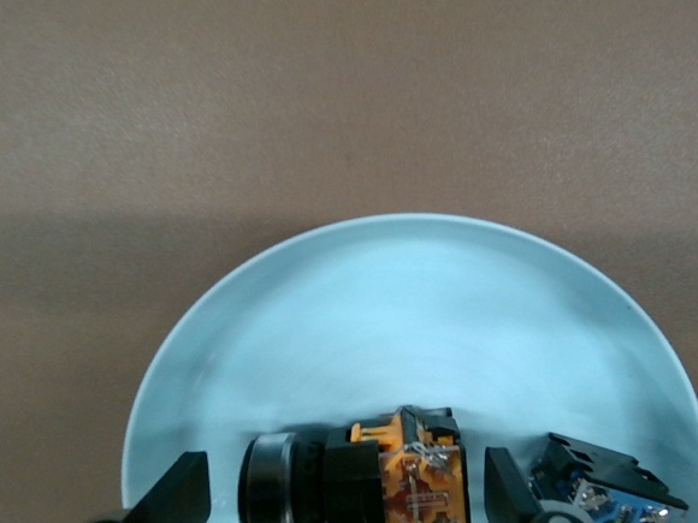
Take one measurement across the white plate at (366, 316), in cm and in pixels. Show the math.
Actual size ≈ 16.8 cm
Edge pixels: (140, 390), (692, 390)
Size in pixels = 692 - 140 = 552 px
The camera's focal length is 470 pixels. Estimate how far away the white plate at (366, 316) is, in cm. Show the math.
Depth = focal length · actual size / size in pixels = 470 · 16.8 / 552 = 14.3 cm
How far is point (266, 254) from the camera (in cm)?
13.5
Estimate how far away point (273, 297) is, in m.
0.151
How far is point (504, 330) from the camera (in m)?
0.153
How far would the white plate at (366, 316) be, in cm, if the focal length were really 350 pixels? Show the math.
Depth = focal length · actual size / size in pixels = 350 · 16.8 / 552 = 10.7 cm
